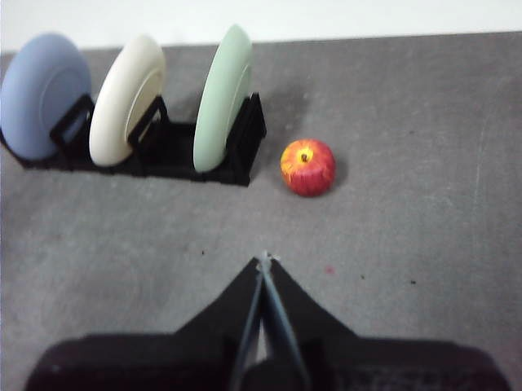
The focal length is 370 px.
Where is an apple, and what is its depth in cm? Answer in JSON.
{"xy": [307, 159], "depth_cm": 45.7}
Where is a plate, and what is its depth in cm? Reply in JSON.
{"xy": [134, 79], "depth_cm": 46.2}
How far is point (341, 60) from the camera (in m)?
0.685
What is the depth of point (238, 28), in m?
0.424
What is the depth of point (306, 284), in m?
0.414
